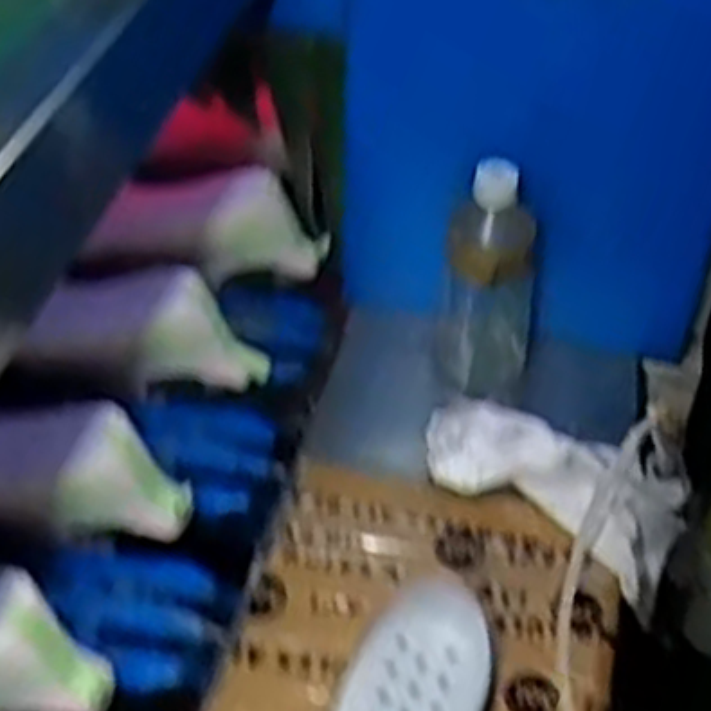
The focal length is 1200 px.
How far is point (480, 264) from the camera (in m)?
0.850
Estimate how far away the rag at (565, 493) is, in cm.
82.0
